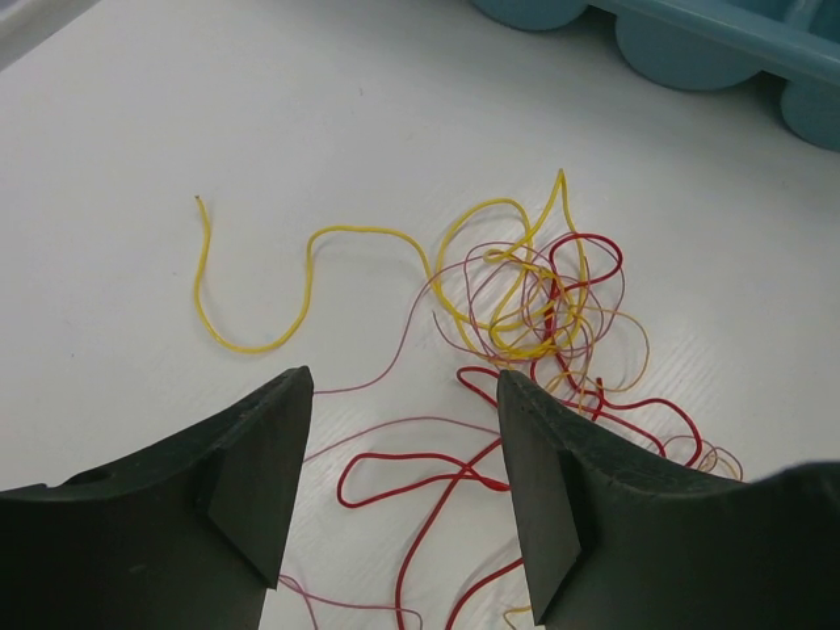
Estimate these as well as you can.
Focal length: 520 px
Q: Straight-line distance, gripper fingertips to the teal compartment tray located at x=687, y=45? (Unit: meters)
A: 0.313 metres
